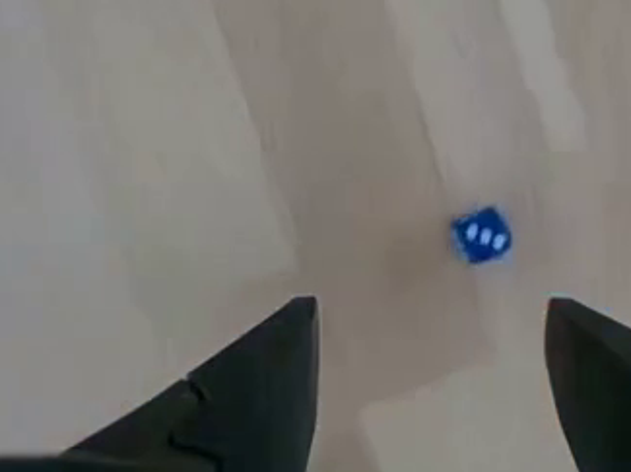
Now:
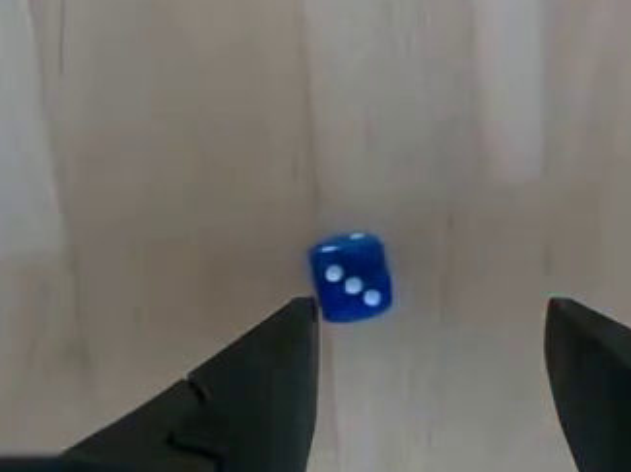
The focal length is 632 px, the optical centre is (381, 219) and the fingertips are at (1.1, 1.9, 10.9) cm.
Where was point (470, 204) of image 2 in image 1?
[545, 173]
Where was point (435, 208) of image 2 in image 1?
[523, 180]
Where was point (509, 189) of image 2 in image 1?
[568, 156]
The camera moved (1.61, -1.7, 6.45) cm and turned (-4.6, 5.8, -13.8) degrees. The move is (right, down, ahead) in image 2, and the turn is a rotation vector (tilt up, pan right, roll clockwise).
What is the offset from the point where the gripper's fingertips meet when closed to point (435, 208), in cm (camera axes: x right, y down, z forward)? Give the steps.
Match in image 1: (523, 180)
Lens distortion: small
Corrected for the turn = (523, 180) rotated by (4.6, -5.8, 13.8) degrees = (469, 157)
Disparity in y = 157 - 208 = -51 px
Pixels from centre = 157 - 219 = -62 px
Depth = (focal length × move down - pixels from centre × move ahead) / disparity = (632 × (-1.7) - (-62) × 6.45) / (-51) = (-1074.4 - (-399.9)) / (-51) = -674.5 / (-51) = 13.2 cm
Right of the camera = (x - centre x) × depth / focal length = (435 - 381) × 13.2 / 632 = 1.1 cm
Down from the camera = (y - centre y) × depth / focal length = (208 - 219) × 13.2 / 632 = -0.2 cm
Offset = (right, down, depth) - fingertips = (1.1, -0.2, 13.2) - (1.1, 1.9, 10.9) = (0.0, -2.1, 2.3) cm
Between the fingers? no
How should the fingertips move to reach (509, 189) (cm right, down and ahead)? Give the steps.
Match in image 1: (568, 156)
Lens distortion: small
Corrected for the turn = (568, 156) rotated by (4.6, -5.8, 13.8) degrees = (517, 145)
Disparity in y = 145 - 189 = -44 px
Pixels from centre = 145 - 219 = -74 px
Depth = (focal length × move down - pixels from centre × move ahead) / disparity = (632 × (-1.7) - (-74) × 6.45) / (-44) = (-1074.4 - (-477.3)) / (-44) = -597.1 / (-44) = 13.6 cm
Right of the camera = (x - centre x) × depth / focal length = (509 - 381) × 13.6 / 632 = 2.8 cm
Down from the camera = (y - centre y) × depth / focal length = (189 - 219) × 13.6 / 632 = -0.6 cm
Offset = (right, down, depth) - fingertips = (2.8, -0.6, 13.6) - (1.1, 1.9, 10.9) = (1.7, -2.5, 2.7) cm
Between the fingers? no
